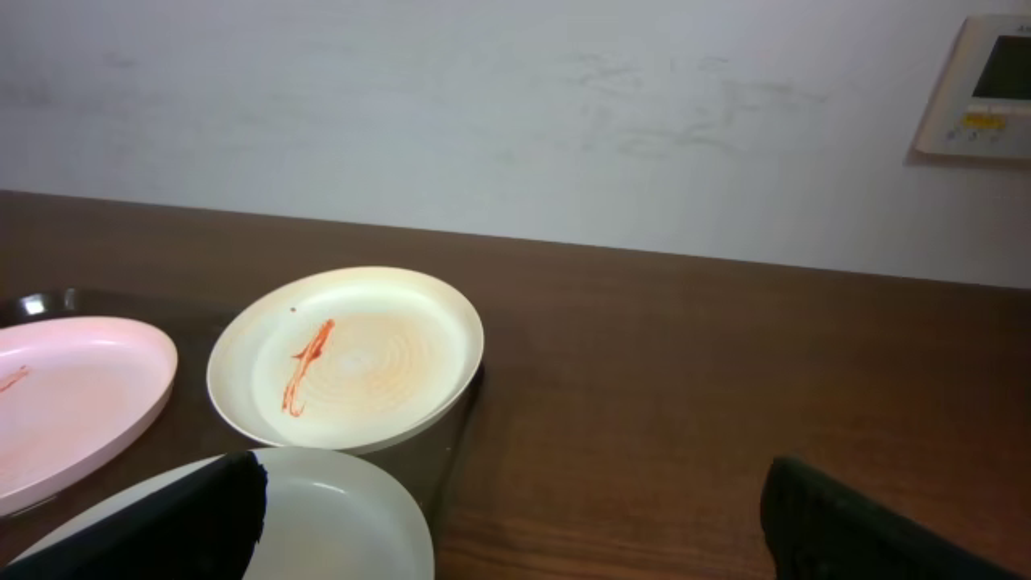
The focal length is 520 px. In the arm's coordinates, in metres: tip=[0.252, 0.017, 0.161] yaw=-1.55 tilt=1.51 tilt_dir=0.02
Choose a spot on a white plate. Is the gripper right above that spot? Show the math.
White plate: pixel (345, 361)
Spot straight below the gripper: below the image
Offset right in the image ≈ -0.118 m
Offset up in the image ≈ 0.249 m
Image right, in the arm's axes = (cos(yaw), sin(yaw)) = (cos(-1.55), sin(-1.55)) = (0.021, -1.000)
Image up, in the arm's axes = (-sin(yaw), cos(yaw)) = (1.000, 0.021)
Move = offset right * image right + offset up * image up = -0.118 * (0.021, -1.000) + 0.249 * (1.000, 0.021) = (0.247, 0.123) m
Target = tip + move = (0.252, 0.017) + (0.247, 0.123) = (0.499, 0.140) m
Distance to move = sqrt(0.247^2 + 0.123^2) = 0.276 m
Lined up (within 0.02 m)? 0.276 >= 0.02, so no
